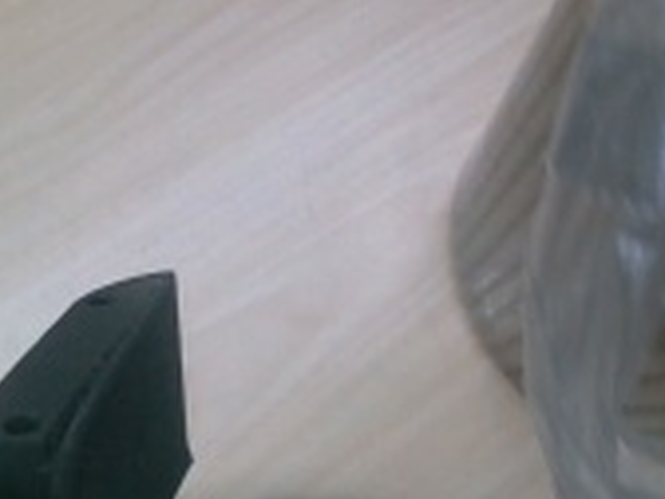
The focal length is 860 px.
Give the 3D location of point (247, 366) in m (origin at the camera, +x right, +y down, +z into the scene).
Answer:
(-0.033, 0.045, 0.330)

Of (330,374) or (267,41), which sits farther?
(267,41)

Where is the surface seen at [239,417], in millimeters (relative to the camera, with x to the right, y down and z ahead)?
(-35, 64, 325)

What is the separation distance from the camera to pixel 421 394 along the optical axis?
33.5 cm

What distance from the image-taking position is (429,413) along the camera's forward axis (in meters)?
0.33

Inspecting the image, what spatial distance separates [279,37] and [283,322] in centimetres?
12.2

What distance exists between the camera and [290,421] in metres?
0.33

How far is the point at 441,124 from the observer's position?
1.199 ft

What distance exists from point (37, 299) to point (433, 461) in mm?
163

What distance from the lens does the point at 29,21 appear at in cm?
35.5

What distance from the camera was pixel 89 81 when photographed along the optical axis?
1.154ft

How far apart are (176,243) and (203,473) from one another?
0.292ft

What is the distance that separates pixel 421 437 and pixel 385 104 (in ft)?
0.46

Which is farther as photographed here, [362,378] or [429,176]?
[429,176]

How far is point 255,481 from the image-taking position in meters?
0.32

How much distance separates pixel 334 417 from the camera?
329mm
